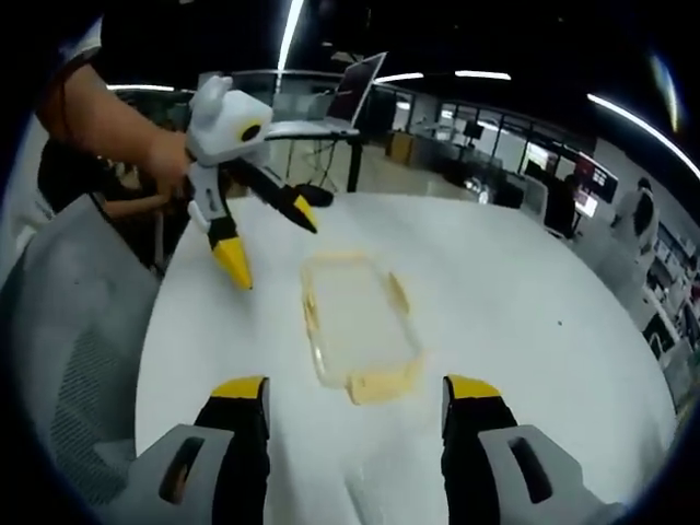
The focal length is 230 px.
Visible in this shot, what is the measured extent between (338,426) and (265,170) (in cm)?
26.2

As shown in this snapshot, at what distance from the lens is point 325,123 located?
652mm

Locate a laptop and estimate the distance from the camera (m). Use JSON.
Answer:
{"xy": [354, 98], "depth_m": 0.501}

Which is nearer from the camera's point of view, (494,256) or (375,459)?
(375,459)

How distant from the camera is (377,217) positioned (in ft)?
1.545

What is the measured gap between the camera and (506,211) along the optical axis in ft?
2.552

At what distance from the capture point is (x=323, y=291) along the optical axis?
274 millimetres

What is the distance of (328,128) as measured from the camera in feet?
1.783

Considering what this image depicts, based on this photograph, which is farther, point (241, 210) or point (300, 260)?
point (241, 210)

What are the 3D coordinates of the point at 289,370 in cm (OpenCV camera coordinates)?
(-5.7, 9.1, 18.8)

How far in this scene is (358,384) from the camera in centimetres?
18.6

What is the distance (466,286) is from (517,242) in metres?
0.363

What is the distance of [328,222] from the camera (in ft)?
1.371

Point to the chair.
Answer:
[65,361]

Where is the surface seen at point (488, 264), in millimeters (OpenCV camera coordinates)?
(261, -8, 394)

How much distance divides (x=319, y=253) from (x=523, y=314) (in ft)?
1.101

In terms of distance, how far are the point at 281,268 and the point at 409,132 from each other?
5.071 metres

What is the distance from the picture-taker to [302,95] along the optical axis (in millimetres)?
3806

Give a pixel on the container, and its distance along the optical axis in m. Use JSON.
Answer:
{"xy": [354, 323], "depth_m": 0.243}

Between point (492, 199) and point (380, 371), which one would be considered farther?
point (492, 199)
